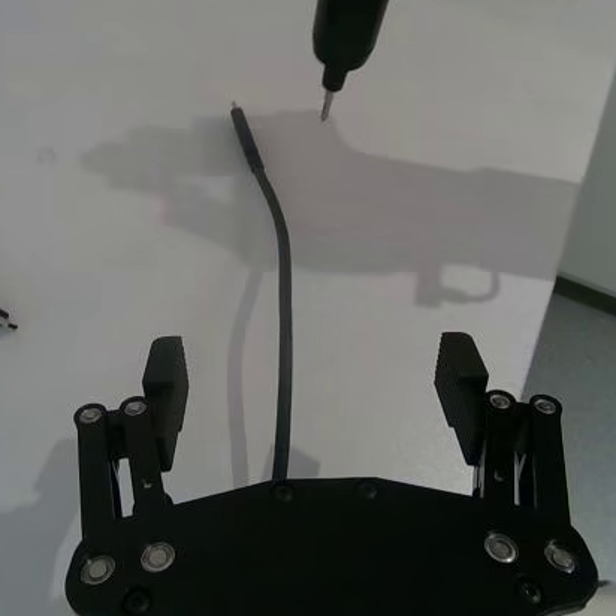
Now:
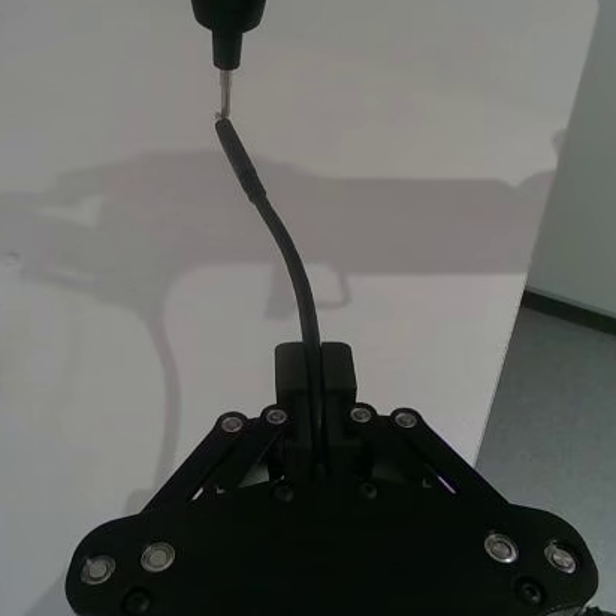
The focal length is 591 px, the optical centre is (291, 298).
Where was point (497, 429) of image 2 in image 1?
hidden
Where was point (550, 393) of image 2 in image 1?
[538, 365]
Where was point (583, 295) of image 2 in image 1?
[577, 270]
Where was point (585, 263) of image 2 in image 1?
[582, 238]
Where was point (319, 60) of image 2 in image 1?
out of view
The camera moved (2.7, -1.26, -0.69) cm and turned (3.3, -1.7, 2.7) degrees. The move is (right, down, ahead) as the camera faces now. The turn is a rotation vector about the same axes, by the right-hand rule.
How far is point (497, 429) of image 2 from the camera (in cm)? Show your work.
In image 1: hidden, so can't triangulate
Estimated depth ~ 121.2 cm
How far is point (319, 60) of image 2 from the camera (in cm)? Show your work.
In image 1: out of view, so can't triangulate
Estimated depth ~ 38.4 cm
